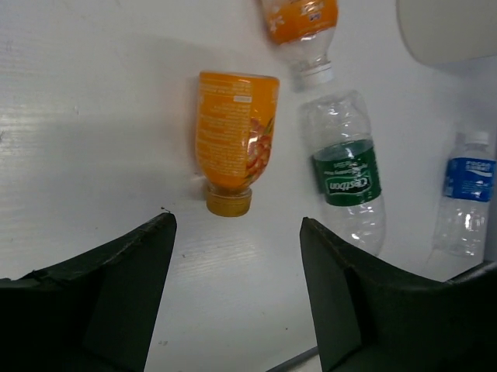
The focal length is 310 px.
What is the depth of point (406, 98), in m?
0.437
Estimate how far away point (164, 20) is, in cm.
24.5
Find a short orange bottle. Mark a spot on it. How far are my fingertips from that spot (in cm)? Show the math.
Where the fingertips would meet: at (236, 222), depth ≈ 14.9 cm
Short orange bottle: at (237, 102), depth ≈ 21.5 cm
Forward = object depth − fingertip depth = 21.5 − 14.9 = 6.6 cm
Right of the fingertips ≈ -0.2 cm
Down from the fingertips ≈ -7.7 cm
Total distance = √(forward² + right² + down²) = √(6.6² + (-0.2)² + (-7.7)²) = 10.1 cm
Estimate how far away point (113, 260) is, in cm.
8.7
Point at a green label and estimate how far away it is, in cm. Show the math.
Position in the image: (349, 181)
Edge pixels: (319, 185), (378, 173)
Size in the image = √((378 − 319)² + (185 − 173)²) = 60 px
Actual size ≈ 6.2 cm
Depth = focal length × actual size / size in the image = 310 × 6.2 / 60 = 32.0 cm
